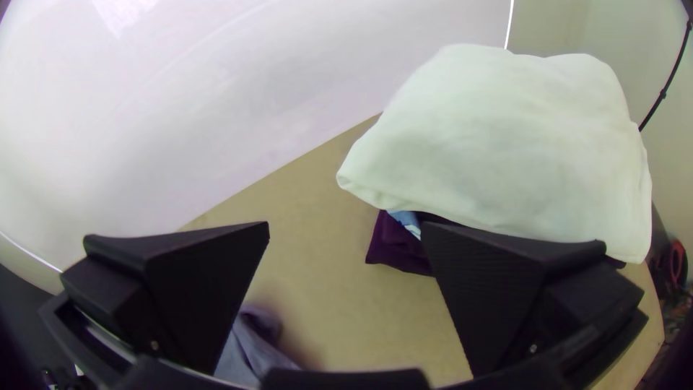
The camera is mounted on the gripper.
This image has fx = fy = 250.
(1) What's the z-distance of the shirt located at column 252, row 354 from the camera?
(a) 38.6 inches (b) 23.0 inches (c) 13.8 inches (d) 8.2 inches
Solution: d
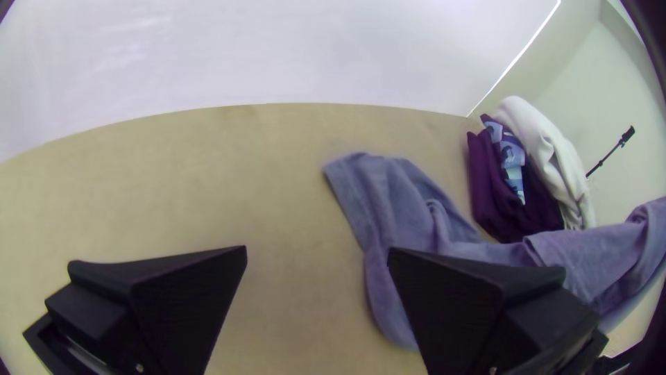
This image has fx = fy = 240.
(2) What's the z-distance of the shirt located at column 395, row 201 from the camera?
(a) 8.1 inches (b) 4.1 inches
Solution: a
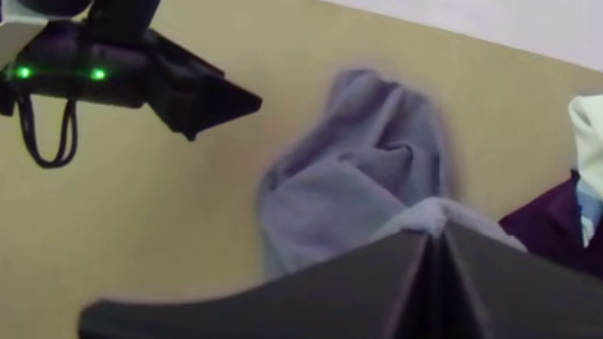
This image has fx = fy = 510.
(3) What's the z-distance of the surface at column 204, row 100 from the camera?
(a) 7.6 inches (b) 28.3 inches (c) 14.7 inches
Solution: c
